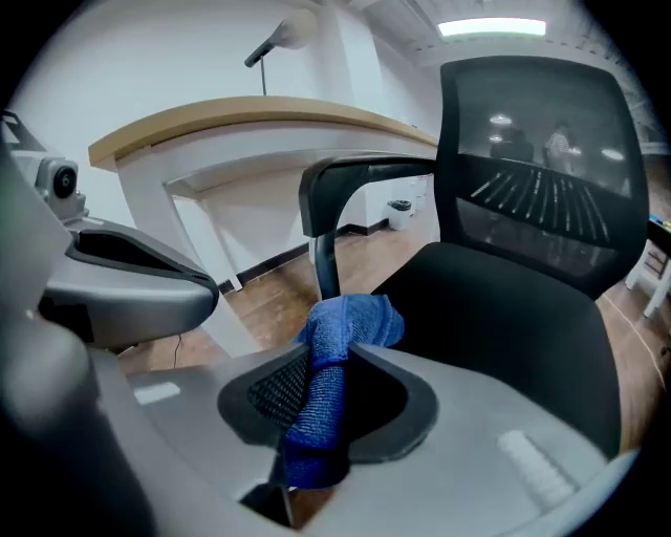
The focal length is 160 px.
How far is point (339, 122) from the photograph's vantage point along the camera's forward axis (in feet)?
0.760

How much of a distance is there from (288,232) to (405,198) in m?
1.521

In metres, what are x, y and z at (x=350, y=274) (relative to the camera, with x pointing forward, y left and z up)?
(1.109, -0.124, -0.069)

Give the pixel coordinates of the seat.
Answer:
(504, 325)

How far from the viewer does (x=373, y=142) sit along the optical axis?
305 mm

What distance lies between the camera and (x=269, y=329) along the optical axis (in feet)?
2.567

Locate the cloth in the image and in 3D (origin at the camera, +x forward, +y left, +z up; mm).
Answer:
(351, 321), at (112, -14, -42)

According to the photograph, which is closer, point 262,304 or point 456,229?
point 456,229

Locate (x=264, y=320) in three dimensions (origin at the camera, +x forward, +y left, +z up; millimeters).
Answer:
(840, 393, -321)

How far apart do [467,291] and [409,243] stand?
1.257 metres

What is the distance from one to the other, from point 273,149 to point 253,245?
1.074 meters

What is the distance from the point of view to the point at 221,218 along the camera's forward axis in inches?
36.11

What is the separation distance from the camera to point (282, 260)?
1.328m

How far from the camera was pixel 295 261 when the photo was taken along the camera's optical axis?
1.354 metres

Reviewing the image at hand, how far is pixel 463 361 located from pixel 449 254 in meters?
0.264

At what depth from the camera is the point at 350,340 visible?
10.2 cm

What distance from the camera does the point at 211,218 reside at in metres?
0.871

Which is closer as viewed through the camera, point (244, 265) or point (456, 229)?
point (456, 229)

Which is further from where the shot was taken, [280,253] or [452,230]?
[280,253]
